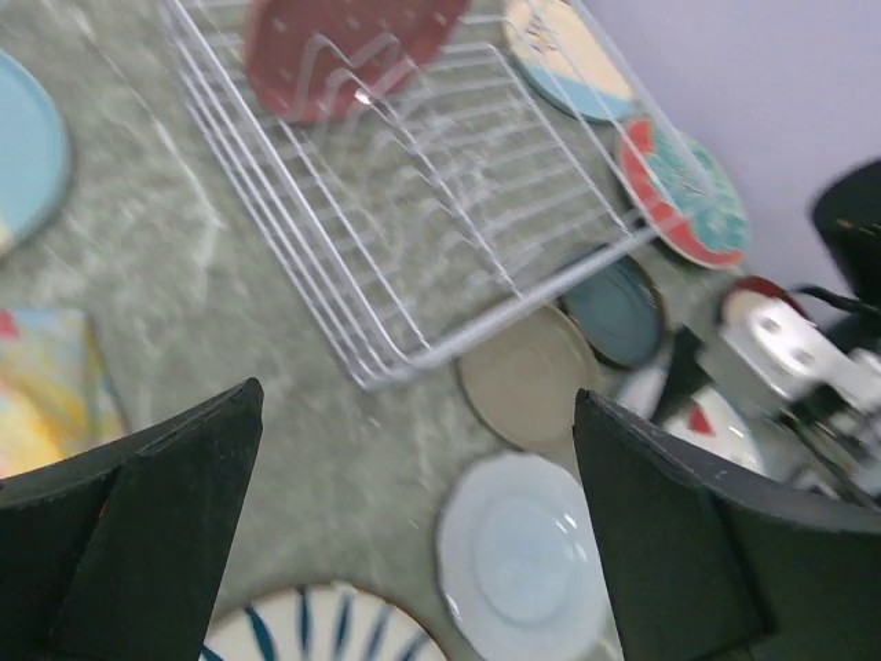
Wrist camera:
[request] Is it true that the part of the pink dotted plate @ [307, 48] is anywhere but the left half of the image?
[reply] no
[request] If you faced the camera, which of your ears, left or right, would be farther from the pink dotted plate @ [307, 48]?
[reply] left
